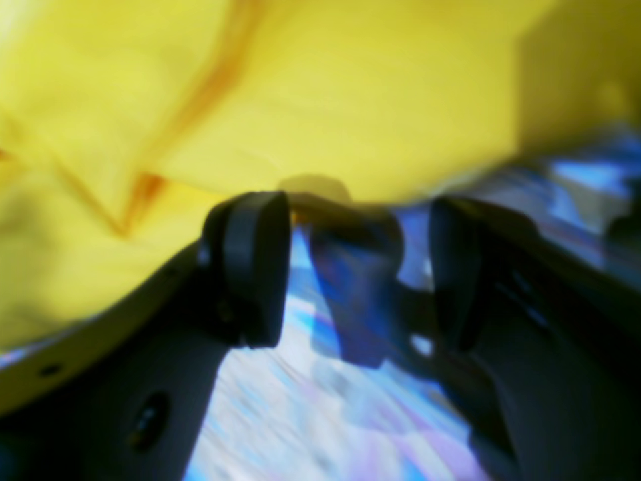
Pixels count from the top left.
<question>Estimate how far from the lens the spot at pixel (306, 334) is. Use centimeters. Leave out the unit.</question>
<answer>14</answer>
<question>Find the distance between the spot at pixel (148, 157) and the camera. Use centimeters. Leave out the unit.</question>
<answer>17</answer>
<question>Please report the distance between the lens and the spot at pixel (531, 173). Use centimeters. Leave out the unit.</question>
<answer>10</answer>
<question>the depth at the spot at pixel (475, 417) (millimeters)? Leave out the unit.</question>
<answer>115</answer>
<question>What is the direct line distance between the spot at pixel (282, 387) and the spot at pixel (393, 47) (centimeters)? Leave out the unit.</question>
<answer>13</answer>
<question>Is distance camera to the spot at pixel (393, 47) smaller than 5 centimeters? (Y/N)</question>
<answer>N</answer>
